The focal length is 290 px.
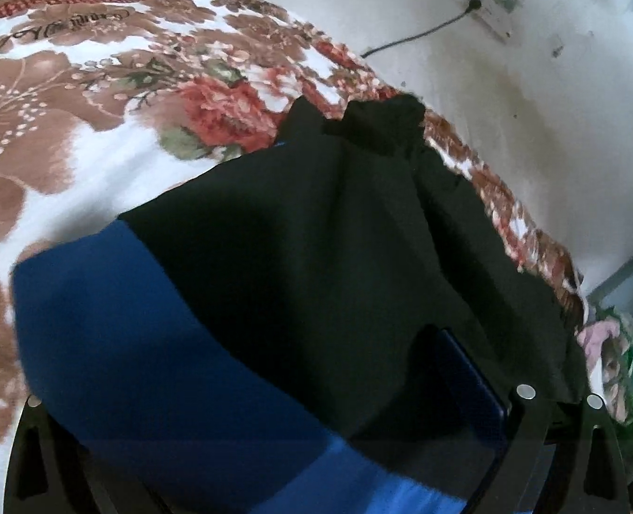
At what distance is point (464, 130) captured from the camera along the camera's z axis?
0.721 m

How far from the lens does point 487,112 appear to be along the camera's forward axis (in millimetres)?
666

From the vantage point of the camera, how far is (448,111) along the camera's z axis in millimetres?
702

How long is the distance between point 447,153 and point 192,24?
0.655 meters

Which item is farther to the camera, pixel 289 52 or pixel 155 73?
pixel 289 52

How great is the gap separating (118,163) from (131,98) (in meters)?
0.075

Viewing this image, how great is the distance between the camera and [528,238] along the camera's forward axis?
2.466 ft

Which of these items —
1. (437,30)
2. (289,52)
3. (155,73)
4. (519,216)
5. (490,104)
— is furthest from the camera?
(519,216)

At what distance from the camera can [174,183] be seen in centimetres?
12.9

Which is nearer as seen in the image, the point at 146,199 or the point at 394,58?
the point at 146,199

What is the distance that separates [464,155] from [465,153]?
0.035 ft

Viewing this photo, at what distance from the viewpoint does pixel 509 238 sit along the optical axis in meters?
0.663

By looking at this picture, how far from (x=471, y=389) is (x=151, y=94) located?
24.9 cm

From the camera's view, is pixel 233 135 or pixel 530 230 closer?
pixel 233 135

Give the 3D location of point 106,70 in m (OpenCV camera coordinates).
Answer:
(-0.164, -0.144, 0.143)

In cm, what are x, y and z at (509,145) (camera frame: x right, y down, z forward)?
(60.5, -34.3, 70.1)

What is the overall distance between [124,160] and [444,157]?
715 mm

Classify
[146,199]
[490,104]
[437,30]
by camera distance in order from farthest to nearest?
[490,104], [437,30], [146,199]

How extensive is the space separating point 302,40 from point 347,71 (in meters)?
0.135

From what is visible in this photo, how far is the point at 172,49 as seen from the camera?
22.2cm

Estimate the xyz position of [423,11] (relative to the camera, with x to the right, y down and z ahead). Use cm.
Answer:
(29.6, -67.2, 53.5)

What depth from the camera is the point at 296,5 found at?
0.597 meters

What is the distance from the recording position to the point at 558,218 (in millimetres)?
773
